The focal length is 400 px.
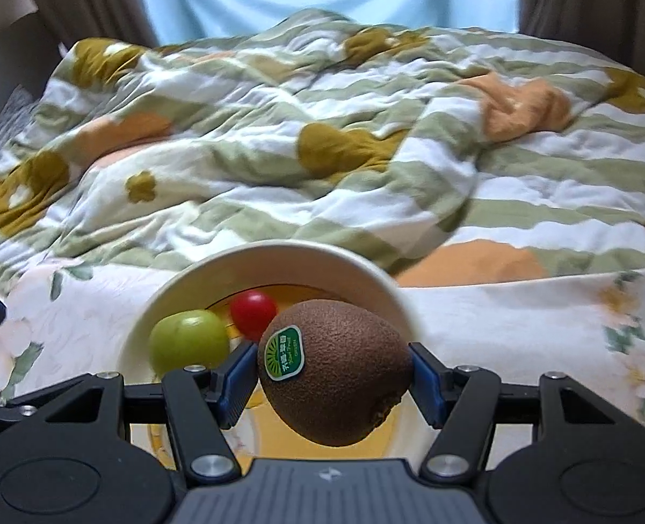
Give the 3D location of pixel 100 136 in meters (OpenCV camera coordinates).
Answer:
(-0.491, -0.274, 0.754)

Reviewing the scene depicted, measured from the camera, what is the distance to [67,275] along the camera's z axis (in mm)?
341

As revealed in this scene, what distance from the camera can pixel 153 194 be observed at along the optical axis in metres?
0.66

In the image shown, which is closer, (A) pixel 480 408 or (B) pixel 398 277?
(A) pixel 480 408

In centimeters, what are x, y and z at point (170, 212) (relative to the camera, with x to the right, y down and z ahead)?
(-25.6, -8.2, 63.8)

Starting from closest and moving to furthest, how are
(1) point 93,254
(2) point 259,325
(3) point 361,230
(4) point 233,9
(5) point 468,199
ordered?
(2) point 259,325 < (3) point 361,230 < (5) point 468,199 < (1) point 93,254 < (4) point 233,9

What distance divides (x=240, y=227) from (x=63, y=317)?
1.030 ft

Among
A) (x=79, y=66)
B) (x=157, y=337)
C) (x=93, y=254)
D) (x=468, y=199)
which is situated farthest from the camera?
(x=79, y=66)

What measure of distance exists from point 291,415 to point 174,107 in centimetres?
80.4

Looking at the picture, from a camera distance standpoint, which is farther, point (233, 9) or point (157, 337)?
point (233, 9)

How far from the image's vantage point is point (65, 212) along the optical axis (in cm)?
74.0

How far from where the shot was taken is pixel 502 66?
0.76 m

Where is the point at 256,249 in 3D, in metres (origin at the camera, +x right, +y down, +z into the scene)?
(-0.044, -0.008, 0.267)

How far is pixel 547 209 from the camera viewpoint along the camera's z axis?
1.666 ft

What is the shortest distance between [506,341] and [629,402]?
0.10 metres

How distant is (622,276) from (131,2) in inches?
59.66

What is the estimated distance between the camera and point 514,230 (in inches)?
19.12

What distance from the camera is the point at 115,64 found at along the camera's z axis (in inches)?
32.17

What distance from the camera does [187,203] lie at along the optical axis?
0.65 metres

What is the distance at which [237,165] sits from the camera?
0.65 m

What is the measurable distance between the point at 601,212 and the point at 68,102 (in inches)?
47.31

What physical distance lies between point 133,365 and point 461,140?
0.54 m

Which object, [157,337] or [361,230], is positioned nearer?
[157,337]
